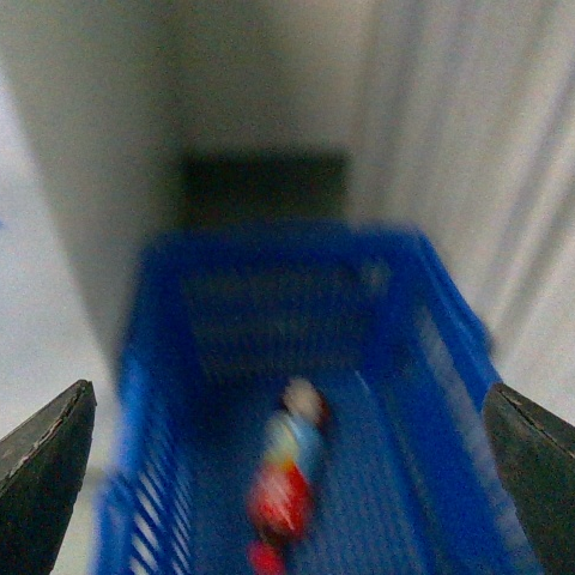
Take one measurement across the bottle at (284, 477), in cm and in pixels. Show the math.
Real size ≈ 6.6 cm
Edges: (258, 471), (312, 484)
Size in pixels = √((312 − 258)² + (484 − 471)²) = 56 px
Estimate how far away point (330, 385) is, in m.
0.637
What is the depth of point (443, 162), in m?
0.472
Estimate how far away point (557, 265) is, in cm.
34.4
